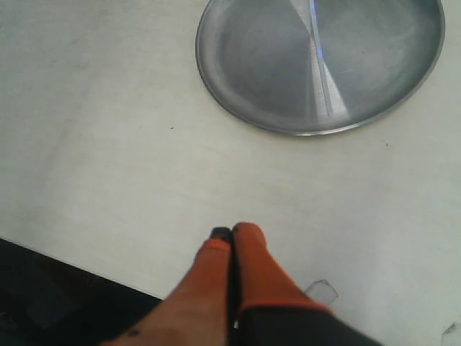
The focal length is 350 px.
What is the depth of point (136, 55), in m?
0.459
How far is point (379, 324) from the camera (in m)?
0.292
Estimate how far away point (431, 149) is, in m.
0.332
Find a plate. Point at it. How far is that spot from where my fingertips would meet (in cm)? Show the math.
Where the fingertips would meet: pixel (234, 259), depth ≈ 12.0 cm
Plate: pixel (216, 79), depth ≈ 41.0 cm
Ahead = object depth - fingertip depth = 41.0 - 12.0 = 29.0 cm
Right of the fingertips ≈ -1.7 cm
Down from the fingertips ≈ -12.6 cm
Straight-line distance = √(ahead² + right² + down²) = √(29.0² + (-1.7)² + (-12.6)²) = 31.7 cm
